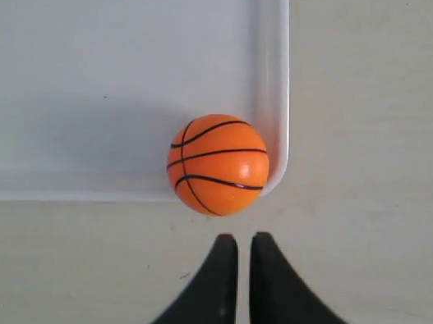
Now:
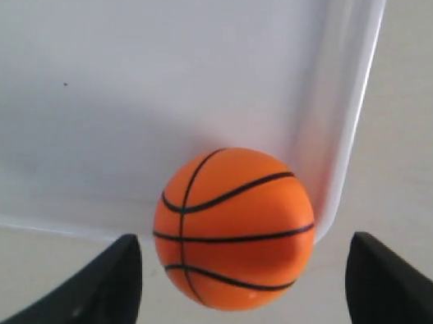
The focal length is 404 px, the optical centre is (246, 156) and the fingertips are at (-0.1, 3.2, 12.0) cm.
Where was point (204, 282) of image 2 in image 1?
[199, 185]
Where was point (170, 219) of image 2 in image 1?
[176, 152]
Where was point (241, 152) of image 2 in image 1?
[213, 114]
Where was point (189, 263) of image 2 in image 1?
[188, 173]
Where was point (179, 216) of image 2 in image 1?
[180, 148]
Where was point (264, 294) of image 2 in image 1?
[240, 195]
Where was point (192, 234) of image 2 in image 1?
[188, 155]
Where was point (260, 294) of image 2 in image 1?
[237, 195]
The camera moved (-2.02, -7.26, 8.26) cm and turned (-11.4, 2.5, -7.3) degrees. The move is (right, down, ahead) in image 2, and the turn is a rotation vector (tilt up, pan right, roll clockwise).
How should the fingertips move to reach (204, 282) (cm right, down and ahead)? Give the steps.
Match in image 1: (199, 185)
Lens distortion: small
Without the rotation = (199, 185) rotated by (11.4, -2.5, 7.3) degrees = (182, 97)
Shift in y = 97 - 282 = -185 px
Pixels from centre = 97 - 156 = -59 px
Depth = (focal length * move down - pixels from centre * move ahead) / shift = (404 * (-7.26) - (-59) * 8.26) / (-185) = (-2933.04 - (-487.34)) / (-185) = -2445.7 / (-185) = 13.2 cm
Right of the camera = (x - centre x) * depth / focal length = (204 - 246) * 13.2 / 404 = -1.4 cm
Down from the camera = (y - centre y) * depth / focal length = (282 - 156) * 13.2 / 404 = 4.1 cm
Offset = (right, down, depth) - fingertips = (-1.4, 4.1, 13.2) - (-0.1, 3.2, 12.0) = (-1.3, 0.9, 1.2) cm
Between the fingers? maybe
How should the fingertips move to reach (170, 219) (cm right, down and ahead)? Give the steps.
Match in image 1: (176, 152)
Lens distortion: small
Without the rotation = (176, 152) rotated by (11.4, -2.5, 7.3) degrees = (162, 60)
Shift in y = 60 - 219 = -159 px
Pixels from centre = 60 - 156 = -96 px
Depth = (focal length * move down - pixels from centre * move ahead) / shift = (404 * (-7.26) - (-96) * 8.26) / (-159) = (-2933.04 - (-792.96)) / (-159) = -2140.08 / (-159) = 13.5 cm
Right of the camera = (x - centre x) * depth / focal length = (170 - 246) * 13.5 / 404 = -2.5 cm
Down from the camera = (y - centre y) * depth / focal length = (219 - 156) * 13.5 / 404 = 2.1 cm
Offset = (right, down, depth) - fingertips = (-2.5, 2.1, 13.5) - (-0.1, 3.2, 12.0) = (-2.4, -1.1, 1.5) cm
Between the fingers? no
